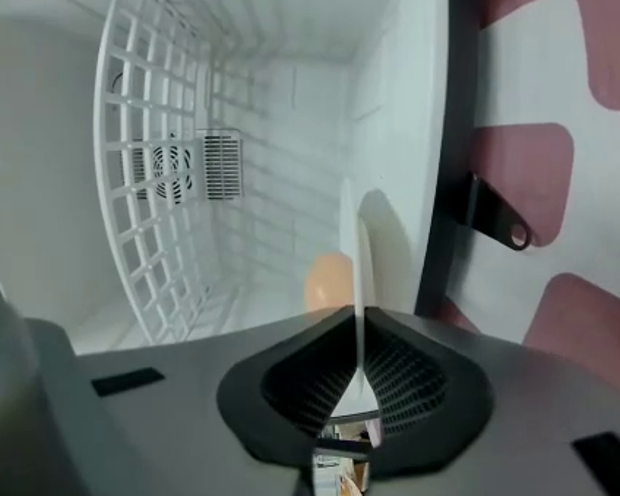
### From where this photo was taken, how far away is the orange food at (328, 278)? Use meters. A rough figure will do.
around 0.16 meters

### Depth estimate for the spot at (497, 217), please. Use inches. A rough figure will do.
around 3 inches

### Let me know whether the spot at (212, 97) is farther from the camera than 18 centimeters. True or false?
true

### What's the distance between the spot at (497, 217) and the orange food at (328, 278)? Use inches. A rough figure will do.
around 4 inches

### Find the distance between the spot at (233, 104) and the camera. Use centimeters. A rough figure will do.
around 26 centimeters

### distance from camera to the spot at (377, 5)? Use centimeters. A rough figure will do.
around 11 centimeters

